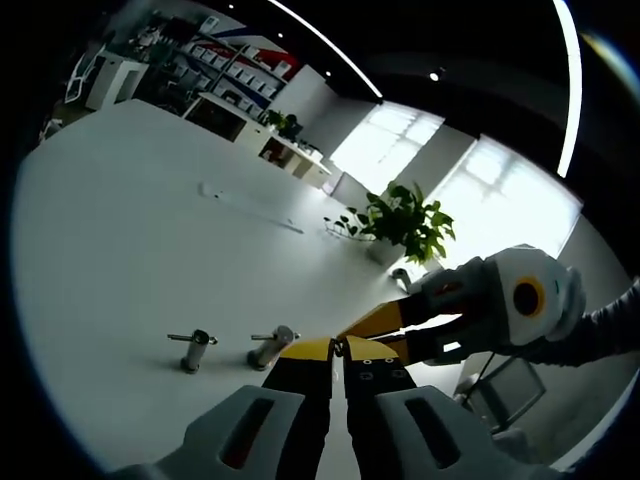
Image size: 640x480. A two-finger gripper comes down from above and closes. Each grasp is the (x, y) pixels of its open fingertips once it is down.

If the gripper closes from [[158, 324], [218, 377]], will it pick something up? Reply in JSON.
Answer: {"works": true}

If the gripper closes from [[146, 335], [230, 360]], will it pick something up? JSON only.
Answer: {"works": true}

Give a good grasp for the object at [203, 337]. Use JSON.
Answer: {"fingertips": [[186, 368], [190, 333]]}

